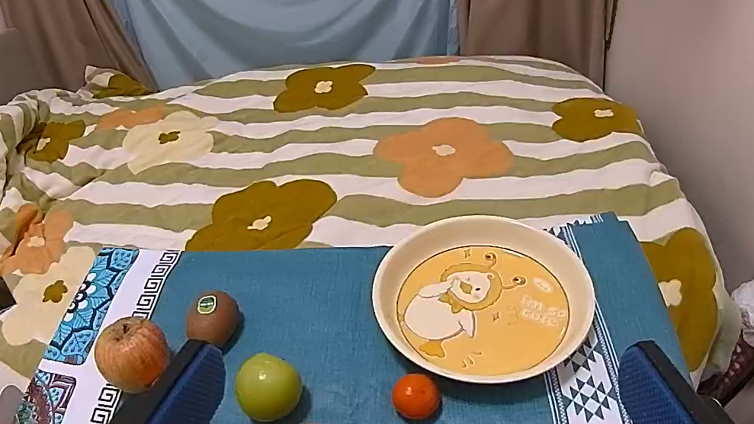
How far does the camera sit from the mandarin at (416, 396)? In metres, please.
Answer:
~0.339 m
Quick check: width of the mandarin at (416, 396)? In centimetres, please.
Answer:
~3.8 cm
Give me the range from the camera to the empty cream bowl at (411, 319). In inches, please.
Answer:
~16.8 in
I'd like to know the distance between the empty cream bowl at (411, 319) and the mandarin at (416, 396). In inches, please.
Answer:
~3.8 in
